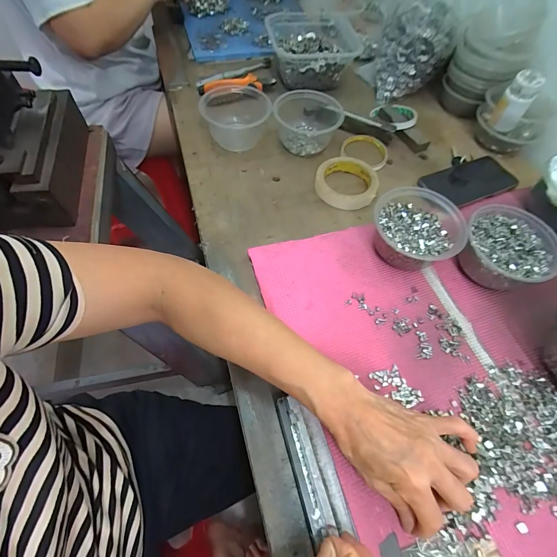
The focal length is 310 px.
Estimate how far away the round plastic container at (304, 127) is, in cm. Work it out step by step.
Edge pixels: (272, 114), (344, 114)
Physical span ≈ 12.5 cm
Span in the image = 344 - 272 = 72 px
Depth = focal length * physical span / span in the image = 310 * 12.5 / 72 = 53.8 cm
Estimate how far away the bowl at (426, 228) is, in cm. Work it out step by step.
Edge pixels: (373, 236), (468, 236)
Physical span ≈ 12.9 cm
Span in the image = 468 - 373 = 95 px
Depth = focal length * physical span / span in the image = 310 * 12.9 / 95 = 42.1 cm
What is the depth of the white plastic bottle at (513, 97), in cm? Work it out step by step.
Edge pixels: (536, 70), (495, 130)
Physical span ≈ 12.1 cm
Span in the image = sqrt((536 - 495)^2 + (130 - 70)^2) = 73 px
Depth = focal length * physical span / span in the image = 310 * 12.1 / 73 = 51.4 cm
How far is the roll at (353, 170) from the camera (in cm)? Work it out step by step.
Edge pixels: (314, 183), (378, 183)
Physical span ≈ 10.4 cm
Span in the image = 378 - 314 = 64 px
Depth = focal length * physical span / span in the image = 310 * 10.4 / 64 = 50.4 cm
